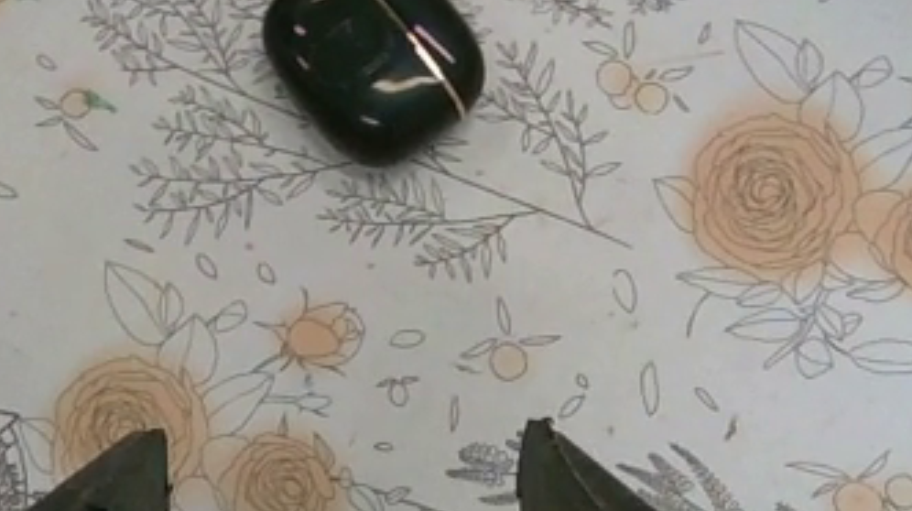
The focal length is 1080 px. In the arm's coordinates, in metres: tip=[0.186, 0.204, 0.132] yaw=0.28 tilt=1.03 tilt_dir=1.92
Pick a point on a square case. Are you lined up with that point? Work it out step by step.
Square case: pixel (372, 50)
Spot straight below the gripper: (403, 470)
Error right in the picture ~ -0.006 m
Error up in the picture ~ 0.098 m
Picture right, in the arm's axes = (cos(yaw), sin(yaw)) = (cos(0.28), sin(0.28)) = (0.961, 0.276)
Picture up, in the arm's axes = (-sin(yaw), cos(yaw)) = (-0.276, 0.961)
Move = error right * picture right + error up * picture up = -0.006 * (0.961, 0.276) + 0.098 * (-0.276, 0.961) = (-0.033, 0.093) m
Target = tip + move = (0.186, 0.204) + (-0.033, 0.093) = (0.153, 0.297) m
Length of the move = sqrt((-0.033)**2 + 0.093**2) = 0.099 m
Lined up (within 0.02 m)? 0.099 >= 0.02, so no
